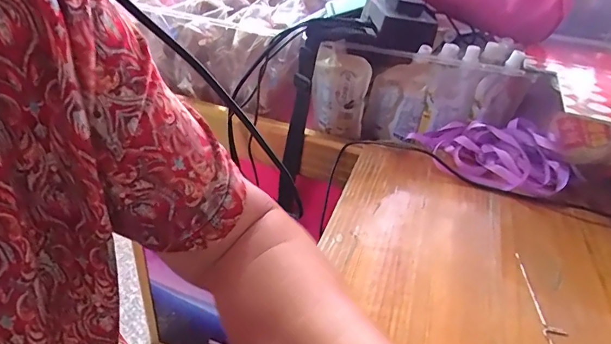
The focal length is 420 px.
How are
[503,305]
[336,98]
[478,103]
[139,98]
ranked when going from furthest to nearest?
[336,98] → [478,103] → [503,305] → [139,98]

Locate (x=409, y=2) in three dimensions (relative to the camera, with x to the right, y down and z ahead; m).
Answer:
(0.132, -0.215, 0.528)

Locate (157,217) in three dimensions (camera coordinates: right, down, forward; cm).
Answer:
(-8.3, 2.6, 23.2)

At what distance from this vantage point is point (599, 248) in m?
0.37

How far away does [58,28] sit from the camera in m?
0.17

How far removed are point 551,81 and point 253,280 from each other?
1.346 ft

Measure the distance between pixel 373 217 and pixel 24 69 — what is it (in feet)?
0.95

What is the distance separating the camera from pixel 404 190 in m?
0.43

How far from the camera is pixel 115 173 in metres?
0.21

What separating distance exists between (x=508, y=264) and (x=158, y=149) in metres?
0.29

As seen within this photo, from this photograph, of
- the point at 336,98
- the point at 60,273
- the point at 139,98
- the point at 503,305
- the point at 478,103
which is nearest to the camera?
the point at 139,98

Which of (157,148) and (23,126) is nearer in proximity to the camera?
(23,126)

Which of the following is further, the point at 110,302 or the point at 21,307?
the point at 110,302

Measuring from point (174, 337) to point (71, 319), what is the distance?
83.5 cm

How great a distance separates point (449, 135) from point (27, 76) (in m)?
0.48

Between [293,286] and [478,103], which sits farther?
[478,103]

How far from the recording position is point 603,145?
0.49m

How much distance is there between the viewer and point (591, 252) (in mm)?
360

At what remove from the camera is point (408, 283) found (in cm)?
31.6

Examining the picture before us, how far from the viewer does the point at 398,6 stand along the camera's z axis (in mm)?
534

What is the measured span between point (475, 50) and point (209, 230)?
422 mm

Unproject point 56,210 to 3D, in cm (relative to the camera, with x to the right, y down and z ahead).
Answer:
(-13.0, 2.0, 21.7)

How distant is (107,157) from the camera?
205 mm
